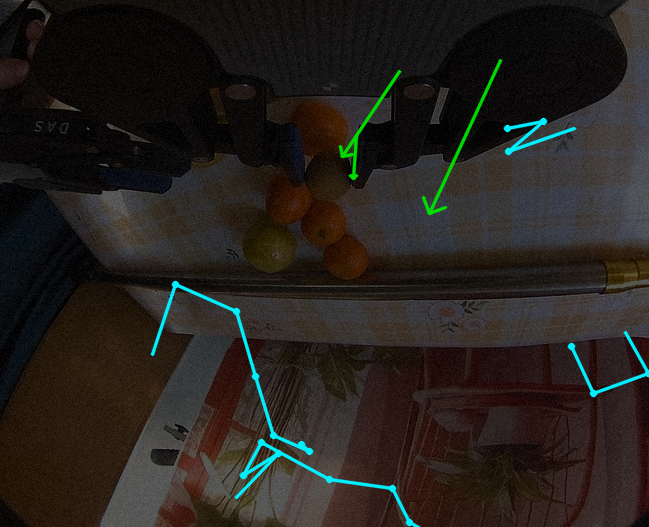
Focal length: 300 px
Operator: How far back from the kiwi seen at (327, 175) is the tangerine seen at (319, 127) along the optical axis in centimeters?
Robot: approx. 3.5 cm
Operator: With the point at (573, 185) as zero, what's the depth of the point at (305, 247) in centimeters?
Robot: approx. 12.3 cm
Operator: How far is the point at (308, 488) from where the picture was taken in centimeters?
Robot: approx. 46.6 cm
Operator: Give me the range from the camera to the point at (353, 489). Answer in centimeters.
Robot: approx. 44.9 cm
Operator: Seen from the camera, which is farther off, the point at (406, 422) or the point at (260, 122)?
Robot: the point at (406, 422)
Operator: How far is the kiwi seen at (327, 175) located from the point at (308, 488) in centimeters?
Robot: approx. 60.2 cm
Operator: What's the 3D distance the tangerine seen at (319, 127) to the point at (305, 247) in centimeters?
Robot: approx. 13.4 cm
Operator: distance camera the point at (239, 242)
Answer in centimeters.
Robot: approx. 30.6 cm
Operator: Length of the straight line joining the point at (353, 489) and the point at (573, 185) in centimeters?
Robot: approx. 59.2 cm
